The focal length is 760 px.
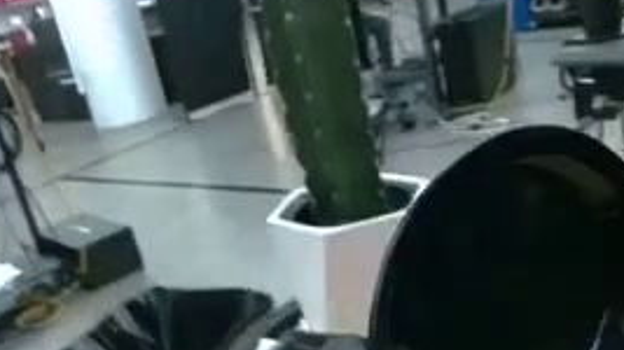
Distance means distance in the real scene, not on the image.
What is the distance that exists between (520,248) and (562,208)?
0.010 meters

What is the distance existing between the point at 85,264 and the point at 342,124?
2.842 metres

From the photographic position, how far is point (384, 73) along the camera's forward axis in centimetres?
482.9

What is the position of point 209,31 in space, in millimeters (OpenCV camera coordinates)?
(-707, -976, 5310)

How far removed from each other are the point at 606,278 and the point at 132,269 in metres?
3.372

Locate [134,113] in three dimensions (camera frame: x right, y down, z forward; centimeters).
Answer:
(-123.9, -42.2, 533.8)

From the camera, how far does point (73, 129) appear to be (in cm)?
543.2

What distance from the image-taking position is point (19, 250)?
3671mm

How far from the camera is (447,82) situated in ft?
15.571

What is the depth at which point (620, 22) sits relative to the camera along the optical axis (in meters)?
0.982

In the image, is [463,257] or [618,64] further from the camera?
[618,64]

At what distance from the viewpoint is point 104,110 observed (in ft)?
17.388

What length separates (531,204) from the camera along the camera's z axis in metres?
0.118

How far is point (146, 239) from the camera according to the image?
12.036 ft

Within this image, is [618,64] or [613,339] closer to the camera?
[613,339]

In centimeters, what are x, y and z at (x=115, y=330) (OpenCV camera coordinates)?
(-10.1, 8.0, 38.2)

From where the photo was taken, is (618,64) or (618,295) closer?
(618,295)

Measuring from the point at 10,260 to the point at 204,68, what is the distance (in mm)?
2221

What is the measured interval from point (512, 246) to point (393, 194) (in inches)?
21.16

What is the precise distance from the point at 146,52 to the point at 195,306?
5.138 m

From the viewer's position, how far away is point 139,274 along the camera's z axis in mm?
3268
